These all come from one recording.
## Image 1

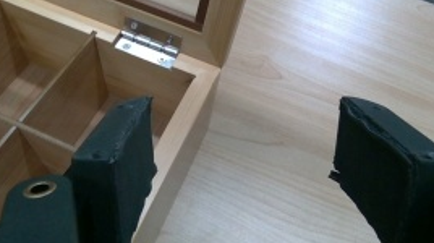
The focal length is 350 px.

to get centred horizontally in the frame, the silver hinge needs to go right.
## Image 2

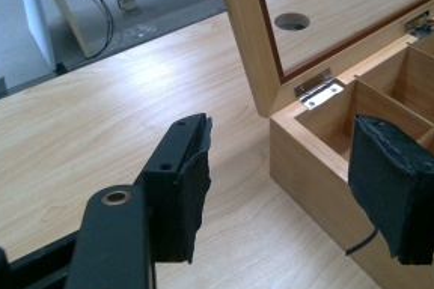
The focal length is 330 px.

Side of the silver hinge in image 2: right.
